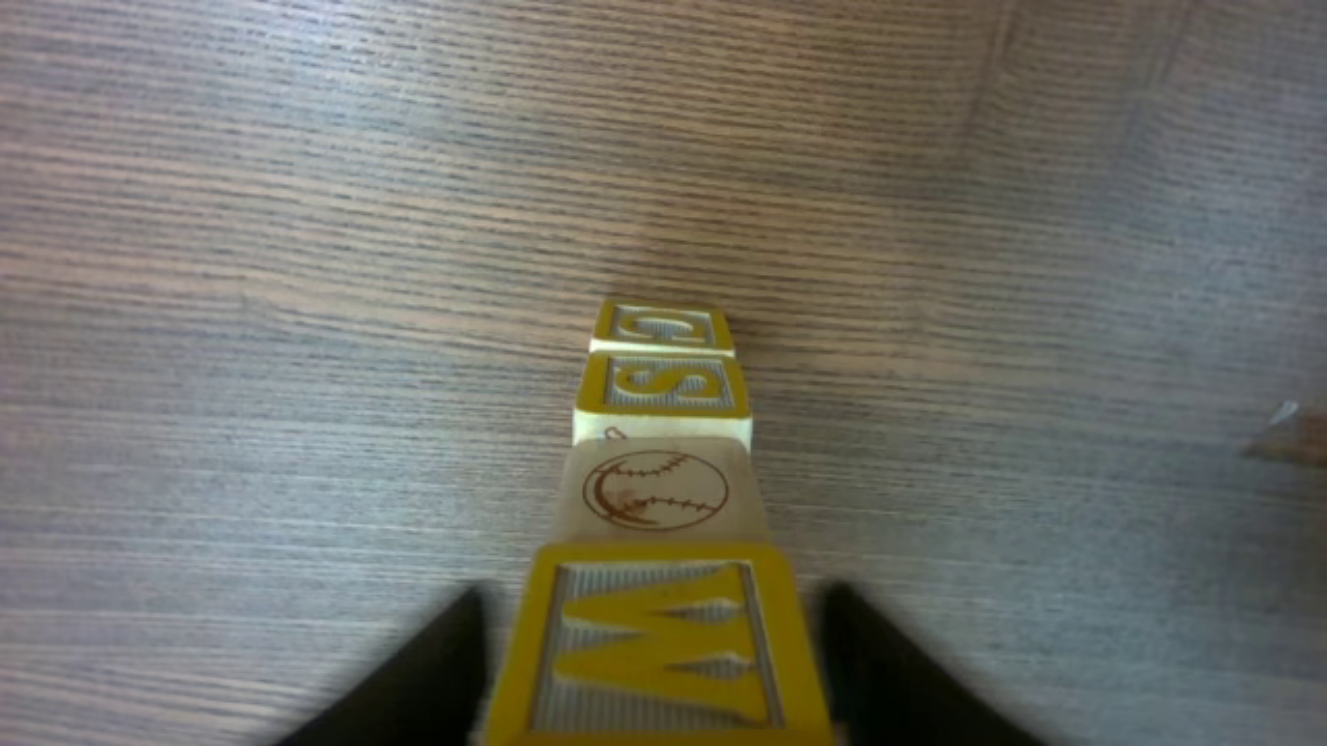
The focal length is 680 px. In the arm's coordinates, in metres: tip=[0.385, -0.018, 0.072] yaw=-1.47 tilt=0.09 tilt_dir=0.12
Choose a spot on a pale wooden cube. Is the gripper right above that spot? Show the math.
Pale wooden cube: at (652, 488)
Where the gripper would land: (661, 389)
Error right in the image ≈ 0.000 m
Error up in the image ≈ 0.016 m, ignoring height (the point only appears below the landing spot because of the viewpoint)
Image right, in the arm's axes = (cos(yaw), sin(yaw)) = (cos(-1.47), sin(-1.47)) = (0.101, -0.995)
Image up, in the arm's axes = (-sin(yaw), cos(yaw)) = (0.995, 0.101)
Move = error right × image right + error up × image up = 0.000 × (0.101, -0.995) + 0.016 × (0.995, 0.101) = (0.016, 0.002) m
Goal = tip + move = (0.385, -0.018) + (0.016, 0.002) = (0.401, -0.016) m
Distance to move = √(0.016² + 0.002²) = 0.016 m
Lined up (within 0.02 m)? 0.016 < 0.02, so yes
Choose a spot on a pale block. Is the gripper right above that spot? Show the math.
Pale block: at (643, 328)
Where the gripper would land: (661, 389)
Error right in the image ≈ -0.004 m
Error up in the image ≈ 0.022 m
Image right, in the arm's axes = (cos(yaw), sin(yaw)) = (cos(-1.47), sin(-1.47)) = (0.101, -0.995)
Image up, in the arm's axes = (-sin(yaw), cos(yaw)) = (0.995, 0.101)
Move = error right × image right + error up × image up = -0.004 × (0.101, -0.995) + 0.022 × (0.995, 0.101) = (0.021, 0.006) m
Goal = tip + move = (0.385, -0.018) + (0.021, 0.006) = (0.406, -0.012) m
Distance to move = √(0.021² + 0.006²) = 0.022 m
Lined up (within 0.02 m)? 0.022 ≥ 0.02, so no
